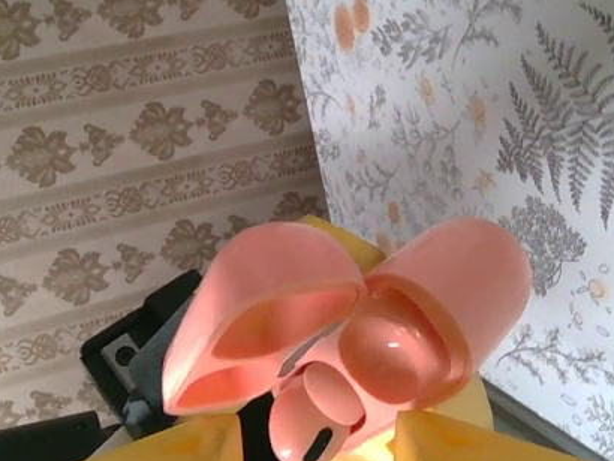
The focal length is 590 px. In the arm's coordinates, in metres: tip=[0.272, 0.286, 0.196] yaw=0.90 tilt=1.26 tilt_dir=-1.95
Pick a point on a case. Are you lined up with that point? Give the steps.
Case: at (450, 291)
Spot straight below the gripper: (378, 418)
Offset right in the picture ≈ 0.000 m
Offset up in the picture ≈ 0.027 m
Picture right, in the arm's axes = (cos(yaw), sin(yaw)) = (cos(0.90), sin(0.90)) = (0.622, 0.783)
Picture up, in the arm's axes = (-sin(yaw), cos(yaw)) = (-0.783, 0.622)
Move = offset right × picture right + offset up × picture up = 0.000 × (0.622, 0.783) + 0.027 × (-0.783, 0.622) = (-0.021, 0.017) m
New position = tip + move = (0.272, 0.286) + (-0.021, 0.017) = (0.251, 0.303) m
Length of the move = √((-0.021)² + 0.017²) = 0.027 m
Lined up (within 0.02 m)? 0.027 ≥ 0.02, so no
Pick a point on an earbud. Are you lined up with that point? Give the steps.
Earbud: at (315, 418)
Spot straight below the gripper: (378, 418)
Offset right in the picture ≈ -0.007 m
Offset up in the picture ≈ -0.008 m
Picture right, in the arm's axes = (cos(yaw), sin(yaw)) = (cos(0.90), sin(0.90)) = (0.622, 0.783)
Picture up, in the arm's axes = (-sin(yaw), cos(yaw)) = (-0.783, 0.622)
Move = offset right × picture right + offset up × picture up = -0.007 × (0.622, 0.783) + (-0.008) × (-0.783, 0.622) = (0.002, -0.010) m
New position = tip + move = (0.272, 0.286) + (0.002, -0.010) = (0.274, 0.276) m
Length of the move = √(0.002² + (-0.010)²) = 0.010 m
Lined up (within 0.02 m)? 0.010 < 0.02, so yes
